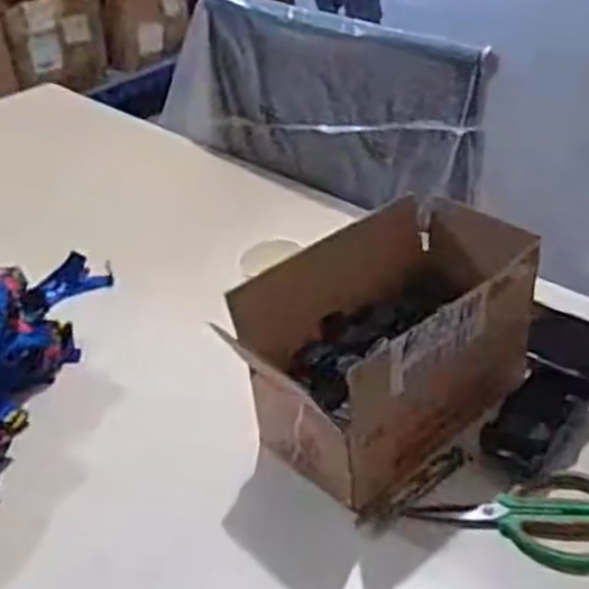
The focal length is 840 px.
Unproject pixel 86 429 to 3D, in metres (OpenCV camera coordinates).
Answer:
(-0.168, 0.109, 0.701)

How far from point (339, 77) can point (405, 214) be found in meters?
0.306

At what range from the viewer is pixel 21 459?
68.7cm

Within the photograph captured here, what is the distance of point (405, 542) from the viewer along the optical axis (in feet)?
1.942

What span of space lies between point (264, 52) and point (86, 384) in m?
0.501

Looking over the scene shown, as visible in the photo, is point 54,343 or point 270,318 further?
point 54,343

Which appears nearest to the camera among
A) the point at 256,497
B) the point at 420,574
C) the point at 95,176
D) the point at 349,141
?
the point at 420,574

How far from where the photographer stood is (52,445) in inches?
27.20

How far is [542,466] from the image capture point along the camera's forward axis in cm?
61.7

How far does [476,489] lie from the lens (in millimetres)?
615

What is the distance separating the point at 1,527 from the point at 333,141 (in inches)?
22.49

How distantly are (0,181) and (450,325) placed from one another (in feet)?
2.459

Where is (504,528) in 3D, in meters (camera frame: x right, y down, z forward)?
(0.147, 0.164, 0.589)

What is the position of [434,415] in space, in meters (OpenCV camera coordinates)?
(0.104, 0.090, 0.625)

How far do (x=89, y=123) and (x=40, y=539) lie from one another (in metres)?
0.649

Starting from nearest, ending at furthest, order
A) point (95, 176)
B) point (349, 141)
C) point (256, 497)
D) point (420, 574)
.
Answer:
point (420, 574) → point (256, 497) → point (349, 141) → point (95, 176)

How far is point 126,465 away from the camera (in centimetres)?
67.6

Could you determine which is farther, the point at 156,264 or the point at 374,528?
the point at 156,264

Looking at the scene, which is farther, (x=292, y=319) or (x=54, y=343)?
(x=54, y=343)

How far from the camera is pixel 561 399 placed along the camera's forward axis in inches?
26.16

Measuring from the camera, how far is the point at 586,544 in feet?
1.857

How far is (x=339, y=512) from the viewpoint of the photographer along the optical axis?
0.618 metres

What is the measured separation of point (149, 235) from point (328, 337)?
17.29 inches
